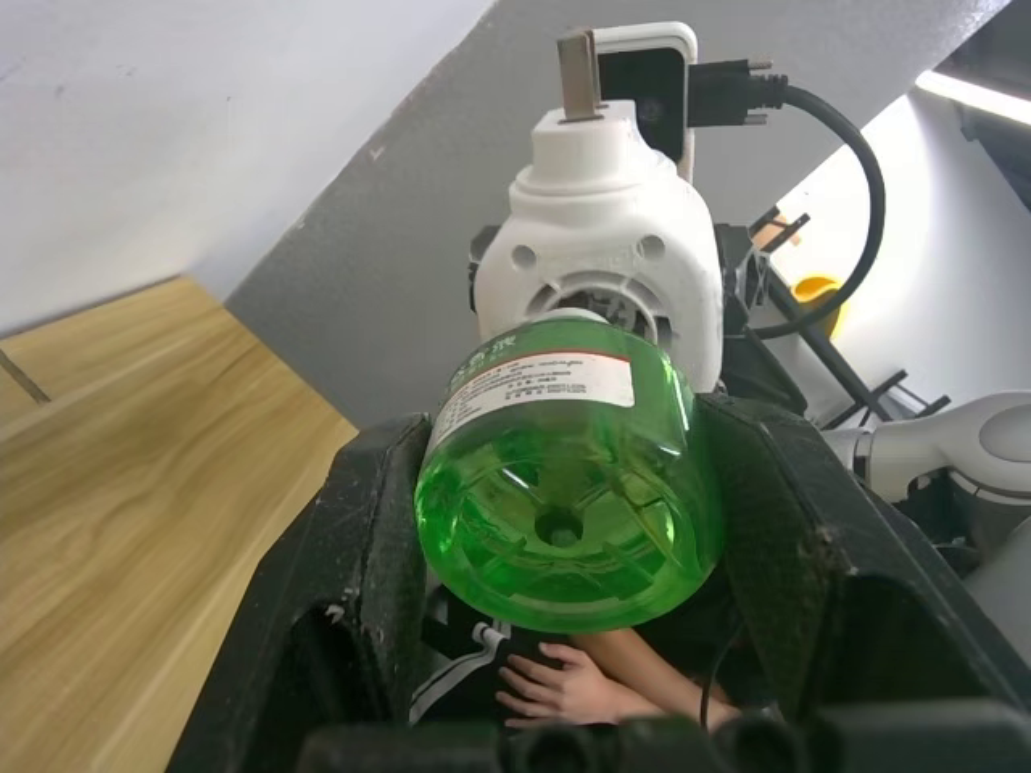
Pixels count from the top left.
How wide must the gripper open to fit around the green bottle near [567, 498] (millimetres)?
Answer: It measures about 41mm.
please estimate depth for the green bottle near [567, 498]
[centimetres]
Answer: The camera is 8.8cm from the green bottle near [567, 498].
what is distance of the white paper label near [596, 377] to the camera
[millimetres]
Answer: The camera is 89mm from the white paper label near [596, 377].
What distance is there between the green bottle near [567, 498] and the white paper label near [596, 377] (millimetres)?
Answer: approx 17mm
